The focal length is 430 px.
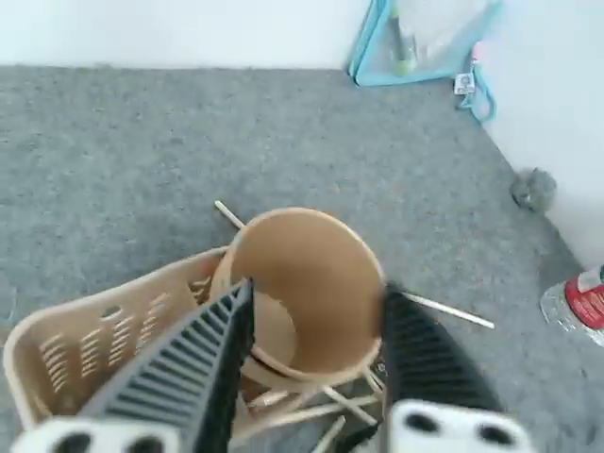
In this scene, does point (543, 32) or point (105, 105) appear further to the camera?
point (543, 32)

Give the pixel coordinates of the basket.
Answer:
[85, 349]

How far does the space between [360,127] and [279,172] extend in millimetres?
137

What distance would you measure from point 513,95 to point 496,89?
0.100 feet

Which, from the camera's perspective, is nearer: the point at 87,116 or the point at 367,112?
the point at 87,116

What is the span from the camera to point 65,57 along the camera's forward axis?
0.430 meters

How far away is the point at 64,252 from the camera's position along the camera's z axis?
13.01 inches

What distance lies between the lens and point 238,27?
48.2cm

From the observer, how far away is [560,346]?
47.8cm

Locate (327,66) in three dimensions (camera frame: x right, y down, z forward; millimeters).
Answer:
(46, -211, 582)

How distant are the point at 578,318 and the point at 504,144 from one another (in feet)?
0.923

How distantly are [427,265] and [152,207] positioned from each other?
0.949ft

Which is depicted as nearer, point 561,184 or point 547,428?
point 547,428

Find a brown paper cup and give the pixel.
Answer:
(311, 245)

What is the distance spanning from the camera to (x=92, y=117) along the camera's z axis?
1.301ft

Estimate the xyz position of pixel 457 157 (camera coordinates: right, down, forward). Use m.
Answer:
(0.217, -0.086, 0.567)

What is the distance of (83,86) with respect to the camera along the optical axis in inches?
16.00

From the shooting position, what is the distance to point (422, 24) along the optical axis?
1.860ft

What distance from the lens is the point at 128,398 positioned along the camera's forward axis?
84 mm
